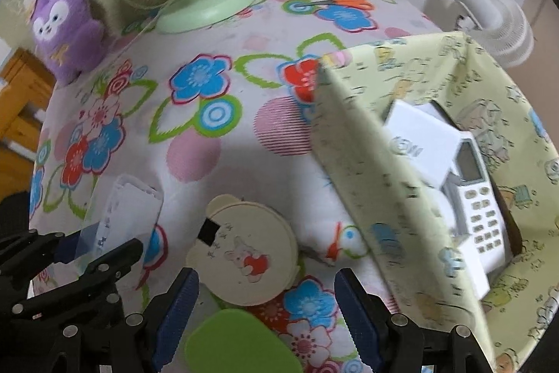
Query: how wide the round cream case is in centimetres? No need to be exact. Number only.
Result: 7
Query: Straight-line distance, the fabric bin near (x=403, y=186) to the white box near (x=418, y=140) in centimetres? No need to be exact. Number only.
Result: 8
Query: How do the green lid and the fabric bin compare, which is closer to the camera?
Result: fabric bin
